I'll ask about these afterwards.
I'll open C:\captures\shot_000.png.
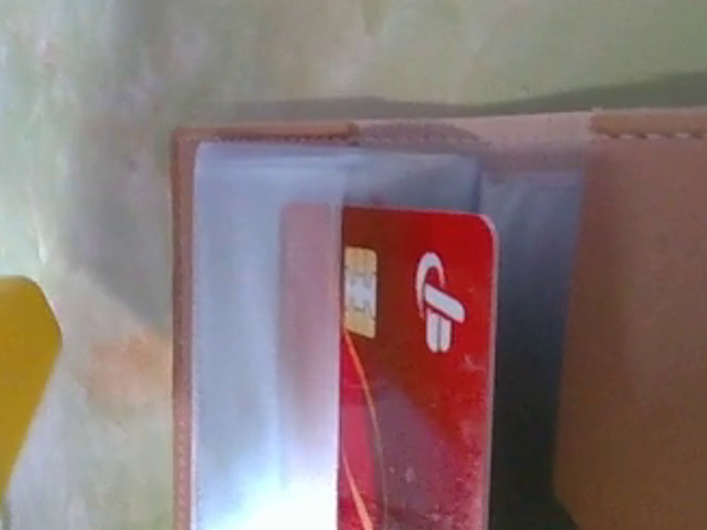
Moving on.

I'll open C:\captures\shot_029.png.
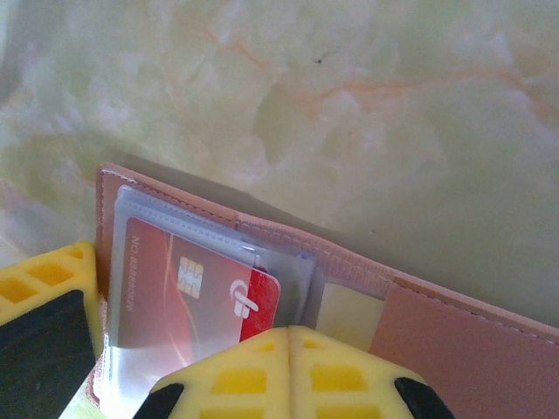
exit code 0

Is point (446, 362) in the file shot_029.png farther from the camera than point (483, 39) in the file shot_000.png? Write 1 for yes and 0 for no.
0
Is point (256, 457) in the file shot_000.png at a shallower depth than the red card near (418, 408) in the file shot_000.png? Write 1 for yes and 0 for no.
0
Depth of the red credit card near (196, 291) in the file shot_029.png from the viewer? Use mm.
101 mm.
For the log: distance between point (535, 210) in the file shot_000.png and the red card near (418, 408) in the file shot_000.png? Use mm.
27 mm.
